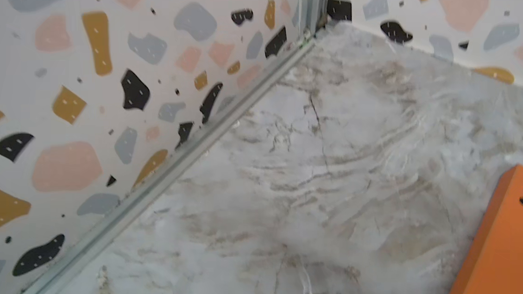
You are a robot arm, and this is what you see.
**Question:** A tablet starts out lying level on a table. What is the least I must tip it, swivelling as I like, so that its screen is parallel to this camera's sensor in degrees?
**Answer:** 42

